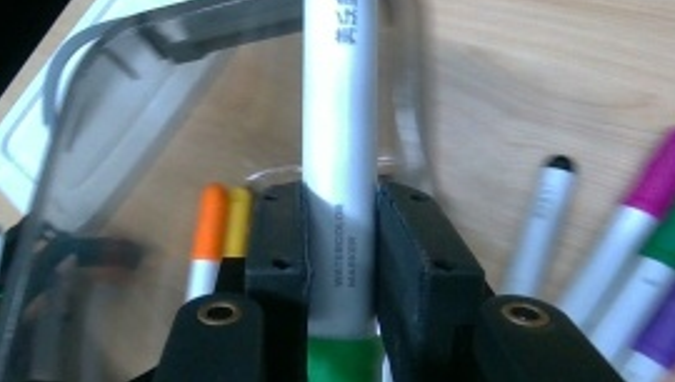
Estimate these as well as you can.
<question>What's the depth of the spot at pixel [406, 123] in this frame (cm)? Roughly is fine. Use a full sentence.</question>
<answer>Relative to the camera, the spot at pixel [406, 123] sits at a depth of 17 cm.</answer>
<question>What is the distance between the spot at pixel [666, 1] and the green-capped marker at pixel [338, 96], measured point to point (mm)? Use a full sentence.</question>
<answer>The 3D distance between the spot at pixel [666, 1] and the green-capped marker at pixel [338, 96] comes to 273 mm.</answer>
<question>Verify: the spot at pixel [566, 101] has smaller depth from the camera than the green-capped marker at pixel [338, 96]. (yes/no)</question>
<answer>no</answer>
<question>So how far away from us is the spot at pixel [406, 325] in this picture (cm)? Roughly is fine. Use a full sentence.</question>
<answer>The camera is separated from the spot at pixel [406, 325] by 8 cm.</answer>
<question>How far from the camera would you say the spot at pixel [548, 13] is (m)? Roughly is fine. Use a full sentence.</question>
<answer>The spot at pixel [548, 13] sits 0.32 m from the camera.</answer>
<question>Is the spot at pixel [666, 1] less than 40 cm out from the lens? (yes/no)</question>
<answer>yes</answer>
